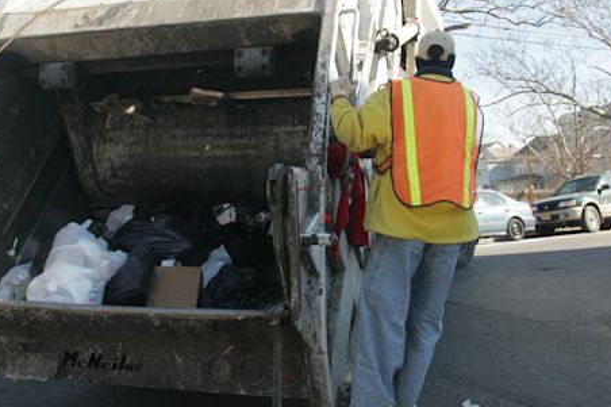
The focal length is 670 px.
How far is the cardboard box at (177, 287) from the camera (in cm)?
296.3
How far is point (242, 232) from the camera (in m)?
3.430
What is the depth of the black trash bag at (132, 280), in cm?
292.6
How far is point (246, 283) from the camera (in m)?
2.986
